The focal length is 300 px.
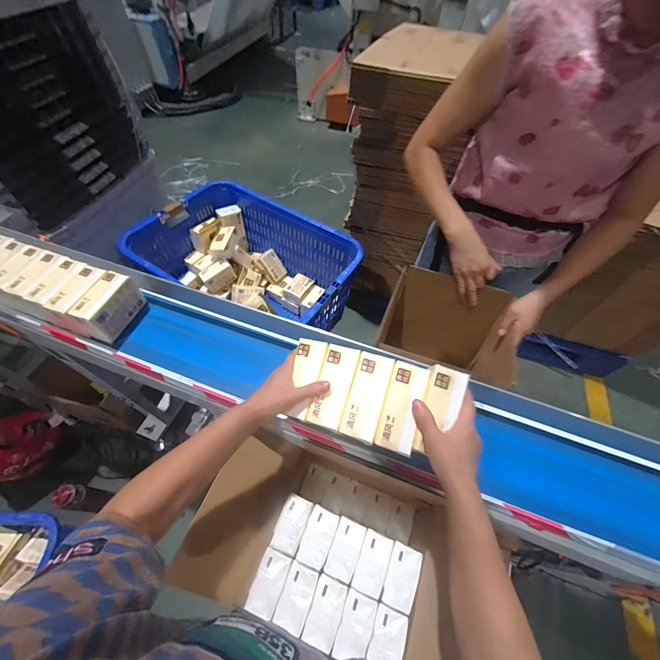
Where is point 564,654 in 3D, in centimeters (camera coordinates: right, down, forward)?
(83.3, 115.4, 104.7)

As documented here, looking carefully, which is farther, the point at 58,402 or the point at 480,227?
the point at 58,402

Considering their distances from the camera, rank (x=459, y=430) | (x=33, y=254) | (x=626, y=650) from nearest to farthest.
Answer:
1. (x=459, y=430)
2. (x=33, y=254)
3. (x=626, y=650)

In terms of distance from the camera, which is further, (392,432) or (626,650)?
(626,650)

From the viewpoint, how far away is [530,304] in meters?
0.629

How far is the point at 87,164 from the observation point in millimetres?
1108

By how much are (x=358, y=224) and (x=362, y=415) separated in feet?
3.710

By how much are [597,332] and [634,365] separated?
0.275 m

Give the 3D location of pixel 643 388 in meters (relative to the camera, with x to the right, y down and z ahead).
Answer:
(1.703, 0.321, 1.619)

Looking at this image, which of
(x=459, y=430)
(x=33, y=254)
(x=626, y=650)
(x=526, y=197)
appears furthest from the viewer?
(x=626, y=650)

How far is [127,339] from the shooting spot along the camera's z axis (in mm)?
653

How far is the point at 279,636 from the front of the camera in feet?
0.906

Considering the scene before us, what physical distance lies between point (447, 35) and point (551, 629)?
2155mm

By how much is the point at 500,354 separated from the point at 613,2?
57.3 centimetres

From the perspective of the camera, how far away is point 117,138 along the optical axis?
119.7 cm

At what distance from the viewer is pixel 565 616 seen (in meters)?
1.082

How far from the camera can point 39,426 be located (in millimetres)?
1129

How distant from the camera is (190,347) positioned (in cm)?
75.2

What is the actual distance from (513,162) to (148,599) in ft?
2.641

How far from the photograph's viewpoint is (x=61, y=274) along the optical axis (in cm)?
63.7

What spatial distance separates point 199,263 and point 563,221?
1.144 m

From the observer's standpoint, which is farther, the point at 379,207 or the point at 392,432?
the point at 379,207

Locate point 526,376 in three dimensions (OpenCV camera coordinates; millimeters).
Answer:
(1014, 243, 1543)
